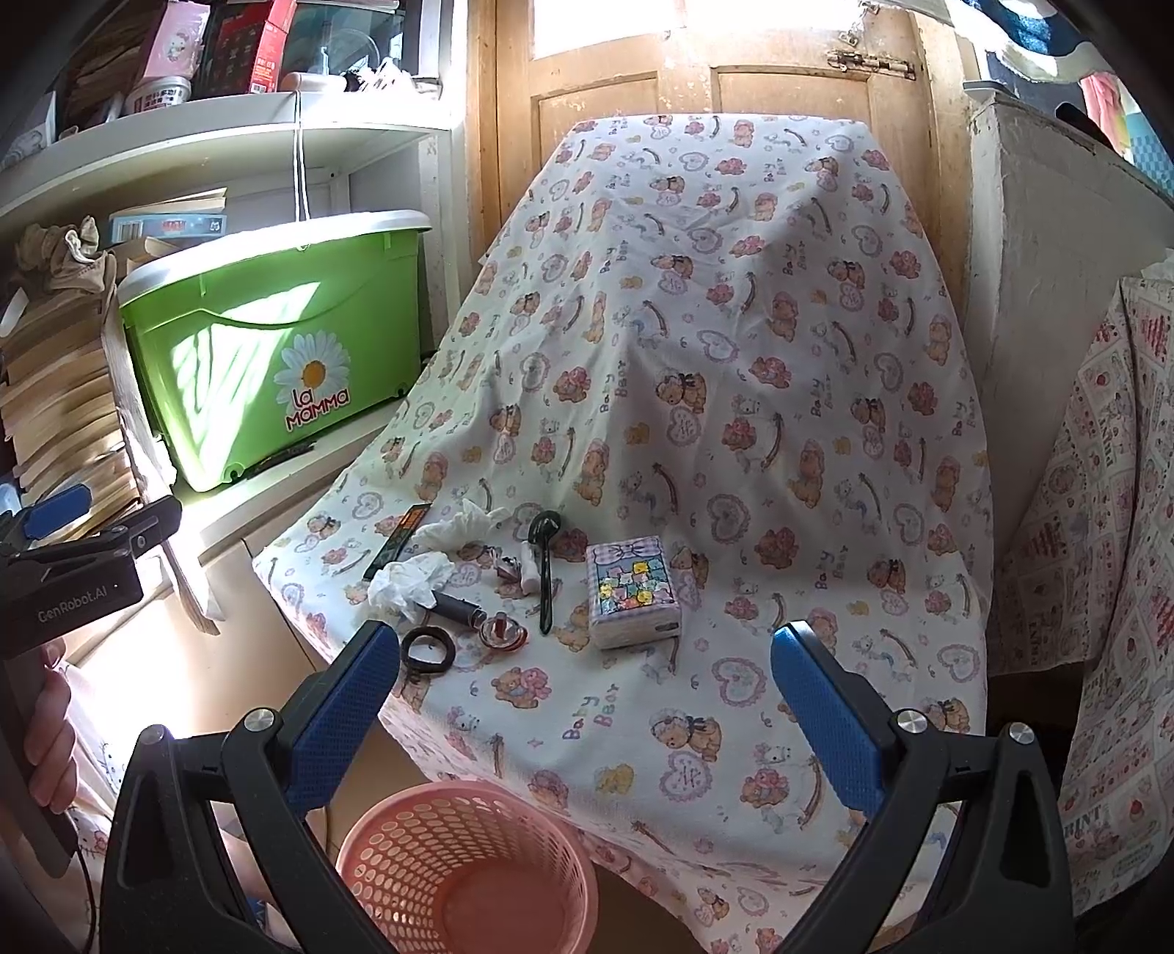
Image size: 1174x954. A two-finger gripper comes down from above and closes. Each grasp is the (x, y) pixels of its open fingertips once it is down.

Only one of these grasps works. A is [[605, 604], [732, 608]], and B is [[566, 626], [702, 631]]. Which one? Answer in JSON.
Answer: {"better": "B", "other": "finger_hits_object"}

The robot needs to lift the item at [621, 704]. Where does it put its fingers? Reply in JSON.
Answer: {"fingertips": [[570, 633], [699, 642]]}

